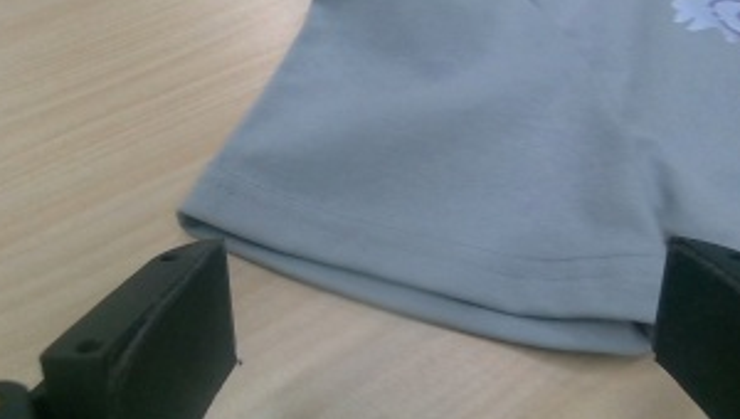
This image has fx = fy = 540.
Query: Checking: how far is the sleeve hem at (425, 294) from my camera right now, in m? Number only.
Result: 0.146
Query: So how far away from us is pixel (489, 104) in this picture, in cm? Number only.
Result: 18.2
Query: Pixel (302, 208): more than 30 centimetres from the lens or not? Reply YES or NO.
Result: NO
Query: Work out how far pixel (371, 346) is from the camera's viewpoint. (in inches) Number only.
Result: 5.5
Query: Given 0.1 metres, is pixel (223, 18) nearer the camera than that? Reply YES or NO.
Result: NO
